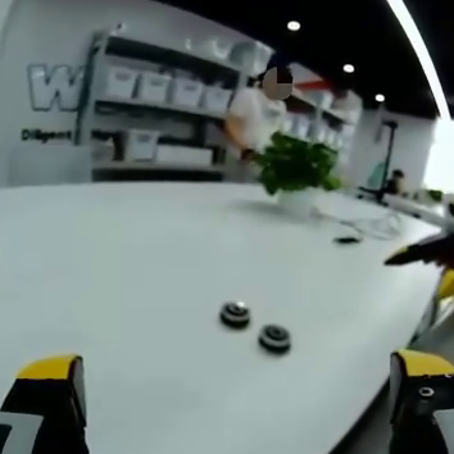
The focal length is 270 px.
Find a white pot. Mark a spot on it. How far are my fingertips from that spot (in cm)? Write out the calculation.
Where the fingertips would meet: at (240, 358), depth ≈ 11.6 cm
White pot: at (298, 204), depth ≈ 100.8 cm
Forward = object depth - fingertip depth = 100.8 - 11.6 = 89.2 cm
Right of the fingertips ≈ 24.3 cm
Down from the fingertips ≈ -15.9 cm
Straight-line distance = √(forward² + right² + down²) = √(89.2² + 24.3² + (-15.9)²) = 93.8 cm
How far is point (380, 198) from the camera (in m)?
2.095
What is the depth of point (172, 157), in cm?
266.1
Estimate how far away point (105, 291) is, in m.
0.378
